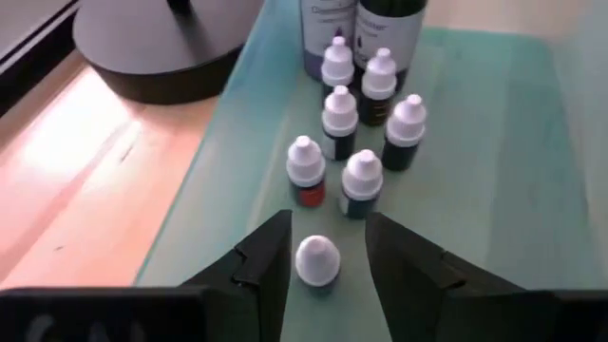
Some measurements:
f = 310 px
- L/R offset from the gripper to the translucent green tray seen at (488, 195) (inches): 3.4 to the right
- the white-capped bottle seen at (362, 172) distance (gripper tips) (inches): 1.3
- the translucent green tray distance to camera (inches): 6.4
